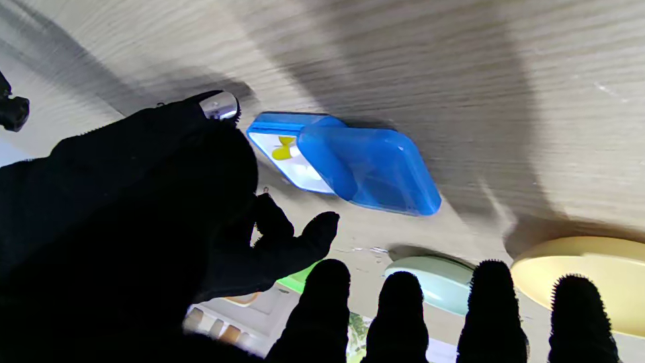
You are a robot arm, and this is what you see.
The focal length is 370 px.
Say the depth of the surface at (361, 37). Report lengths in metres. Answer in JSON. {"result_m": 0.121}
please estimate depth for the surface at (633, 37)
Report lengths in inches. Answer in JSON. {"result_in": 3.2}
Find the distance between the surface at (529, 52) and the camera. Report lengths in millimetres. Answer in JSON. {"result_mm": 97}
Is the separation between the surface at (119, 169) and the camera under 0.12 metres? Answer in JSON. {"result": false}
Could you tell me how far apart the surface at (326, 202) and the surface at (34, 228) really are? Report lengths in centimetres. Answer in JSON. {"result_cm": 15.1}
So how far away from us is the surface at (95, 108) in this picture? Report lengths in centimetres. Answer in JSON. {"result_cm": 30.3}
